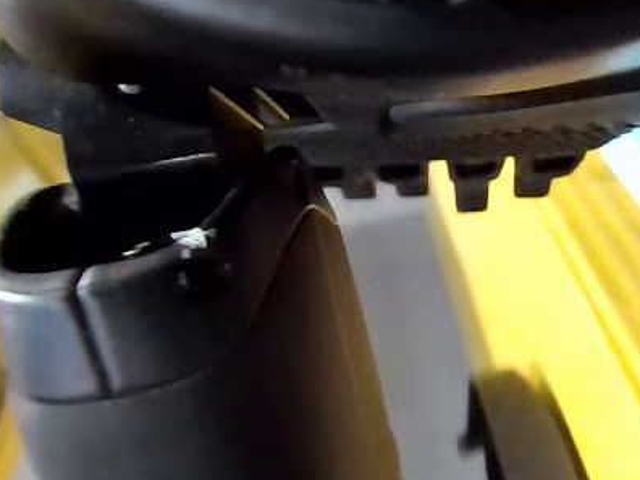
(1) Is point (x=383, y=424) more in the foreground than point (x=631, y=425)?
Solution: Yes
(2) How far into the scene is point (x=514, y=84), counting from the camera? Tell me briefly.
Solution: Close to 5.8 cm.
(3) What is the true 3D distance from point (x=383, y=424) to point (x=396, y=130)? Tell me briefly.
Solution: Close to 4.9 cm.
(4) Guess how far point (x=210, y=134) is from the lens. Tell me briefly.
Solution: It's 6.7 cm away.
